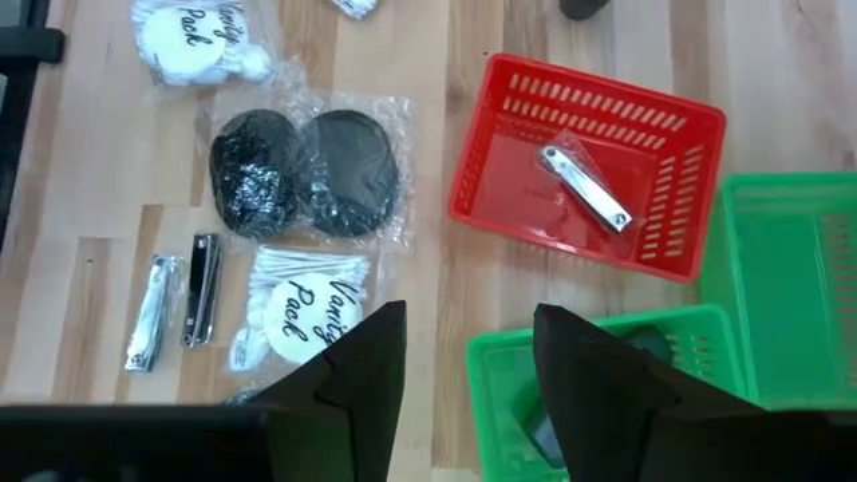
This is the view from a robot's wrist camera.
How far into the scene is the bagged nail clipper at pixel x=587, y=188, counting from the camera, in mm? 307
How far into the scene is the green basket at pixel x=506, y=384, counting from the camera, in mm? 295
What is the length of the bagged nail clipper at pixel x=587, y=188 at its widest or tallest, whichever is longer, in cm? 8.4
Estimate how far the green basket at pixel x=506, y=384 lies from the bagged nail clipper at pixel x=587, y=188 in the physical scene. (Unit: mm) 148
